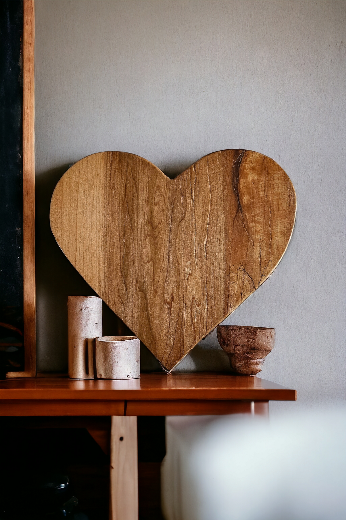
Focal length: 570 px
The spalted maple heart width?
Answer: Around 0.440m.
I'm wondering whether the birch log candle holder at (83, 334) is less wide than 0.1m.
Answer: Yes.
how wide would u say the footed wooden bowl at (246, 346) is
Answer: Around 0.099m.
